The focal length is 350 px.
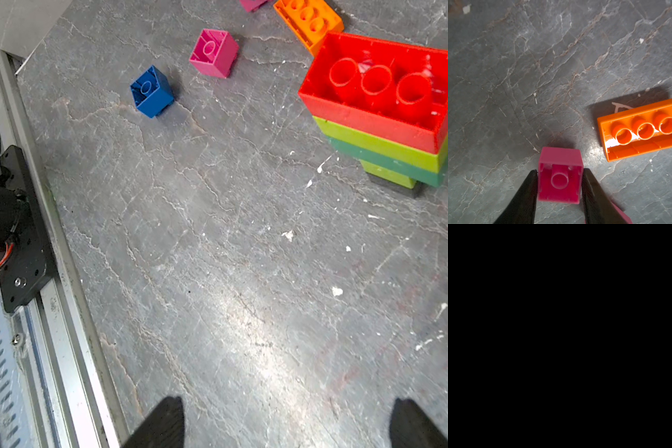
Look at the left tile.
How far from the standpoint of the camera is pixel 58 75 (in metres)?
0.497

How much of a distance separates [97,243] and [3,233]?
0.121 meters

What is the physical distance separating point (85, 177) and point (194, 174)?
0.494ft

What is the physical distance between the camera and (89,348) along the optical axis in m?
0.343

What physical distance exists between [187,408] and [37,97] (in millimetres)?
430

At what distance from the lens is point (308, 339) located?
227mm

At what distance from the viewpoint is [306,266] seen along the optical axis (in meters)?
0.239

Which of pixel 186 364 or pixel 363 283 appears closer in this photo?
pixel 363 283

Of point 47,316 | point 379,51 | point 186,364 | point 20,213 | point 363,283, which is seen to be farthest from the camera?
point 20,213

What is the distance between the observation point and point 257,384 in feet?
0.792

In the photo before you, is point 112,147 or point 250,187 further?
point 112,147

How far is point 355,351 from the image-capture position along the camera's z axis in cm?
20.7

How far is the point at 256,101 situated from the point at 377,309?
0.188 metres

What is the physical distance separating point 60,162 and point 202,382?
0.984ft

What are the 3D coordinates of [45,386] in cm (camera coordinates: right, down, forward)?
(-15.8, 13.9, 36.2)

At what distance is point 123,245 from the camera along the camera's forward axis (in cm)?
35.1

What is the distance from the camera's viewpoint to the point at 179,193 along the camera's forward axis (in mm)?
325

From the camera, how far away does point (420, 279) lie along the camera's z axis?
0.193 metres

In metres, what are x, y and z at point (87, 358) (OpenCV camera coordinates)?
(-0.116, 0.111, 0.341)

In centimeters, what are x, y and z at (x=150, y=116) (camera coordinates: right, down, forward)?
(-6.8, -9.9, 36.1)

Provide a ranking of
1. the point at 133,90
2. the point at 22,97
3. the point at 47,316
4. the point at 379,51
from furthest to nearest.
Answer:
the point at 22,97, the point at 47,316, the point at 133,90, the point at 379,51

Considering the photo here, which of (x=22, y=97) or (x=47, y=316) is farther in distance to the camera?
(x=22, y=97)

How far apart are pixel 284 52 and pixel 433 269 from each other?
0.207 m
